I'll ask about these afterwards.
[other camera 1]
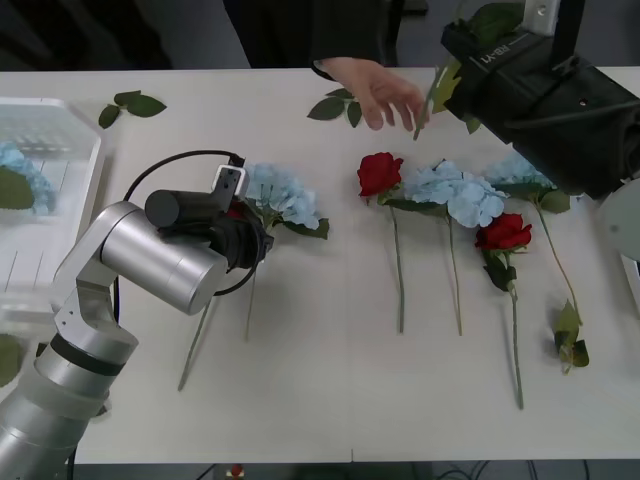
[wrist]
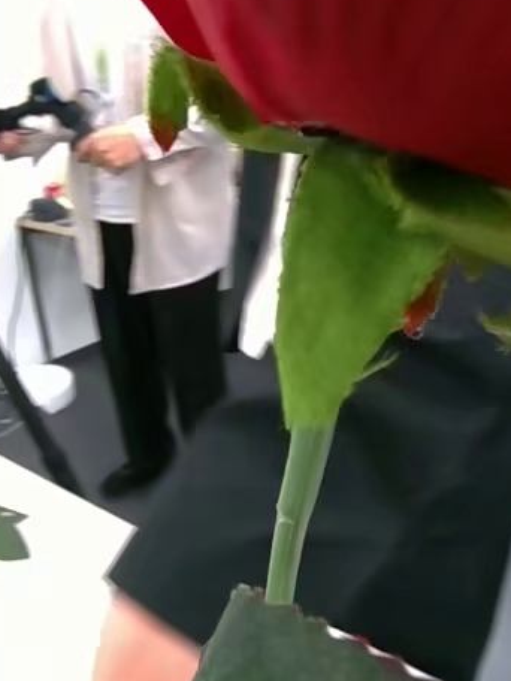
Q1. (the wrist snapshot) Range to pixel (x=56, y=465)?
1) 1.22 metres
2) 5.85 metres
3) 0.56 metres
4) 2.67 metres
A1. 1)

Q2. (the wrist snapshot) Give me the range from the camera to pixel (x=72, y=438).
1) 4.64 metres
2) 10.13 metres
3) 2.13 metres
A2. 3)

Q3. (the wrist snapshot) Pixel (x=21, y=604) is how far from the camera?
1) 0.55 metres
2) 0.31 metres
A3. 1)

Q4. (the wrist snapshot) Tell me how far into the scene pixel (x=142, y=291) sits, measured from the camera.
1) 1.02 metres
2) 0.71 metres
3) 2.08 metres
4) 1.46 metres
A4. 4)

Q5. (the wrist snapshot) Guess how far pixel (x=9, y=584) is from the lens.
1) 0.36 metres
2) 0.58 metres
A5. 2)

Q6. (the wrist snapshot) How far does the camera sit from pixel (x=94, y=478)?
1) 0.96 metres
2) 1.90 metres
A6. 2)

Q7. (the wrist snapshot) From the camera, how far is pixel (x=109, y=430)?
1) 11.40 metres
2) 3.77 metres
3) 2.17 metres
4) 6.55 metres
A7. 3)

